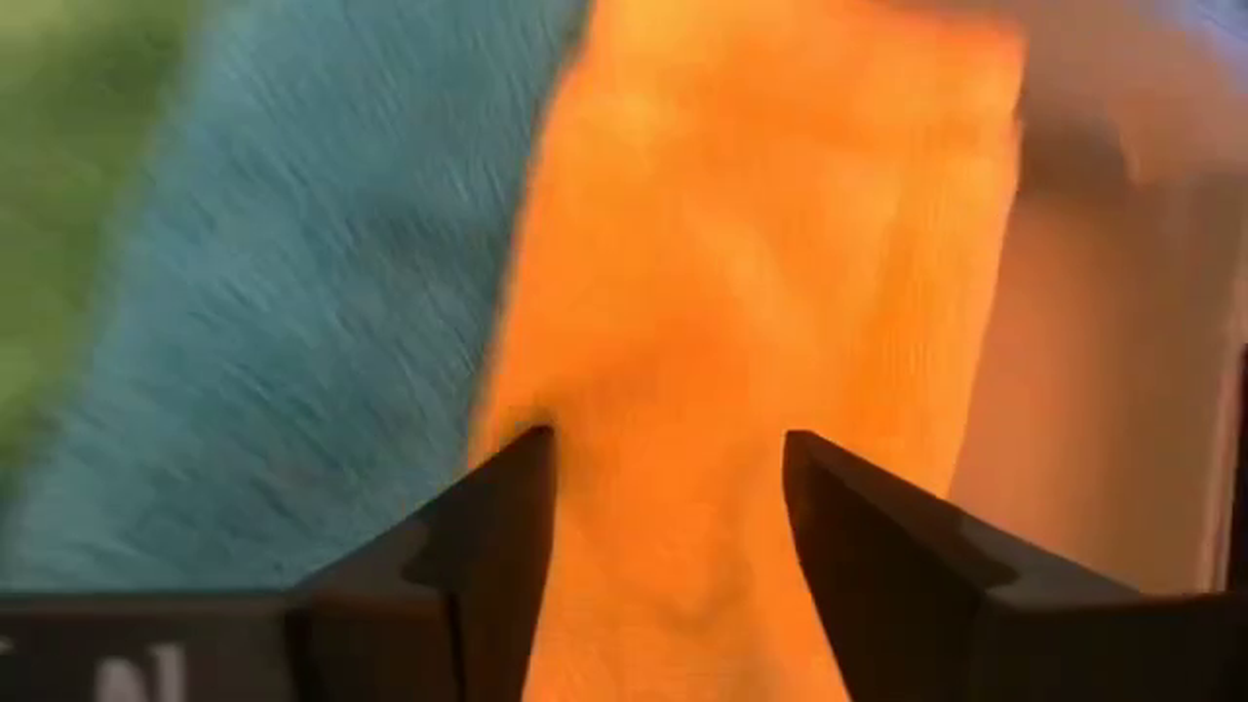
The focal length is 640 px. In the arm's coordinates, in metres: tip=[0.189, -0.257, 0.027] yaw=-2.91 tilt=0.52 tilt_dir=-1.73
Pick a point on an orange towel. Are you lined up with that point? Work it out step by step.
Orange towel: pixel (671, 584)
Spot straight below the gripper: (681, 458)
Offset right in the picture ~ -0.004 m
Offset up in the picture ~ -0.018 m
Picture right, in the arm's axes = (cos(yaw), sin(yaw)) = (cos(-2.91), sin(-2.91)) = (-0.973, -0.230)
Picture up, in the arm's axes = (-sin(yaw), cos(yaw)) = (0.230, -0.973)
Move = offset right * picture right + offset up * picture up = -0.004 * (-0.973, -0.230) + (-0.018) * (0.230, -0.973) = (0.000, 0.018) m
New position = tip + move = (0.189, -0.257) + (0.000, 0.018) = (0.189, -0.239) m
Length of the move = sqrt(0.000**2 + 0.018**2) = 0.018 m
Lined up (within 0.02 m)? 0.018 < 0.02, so yes
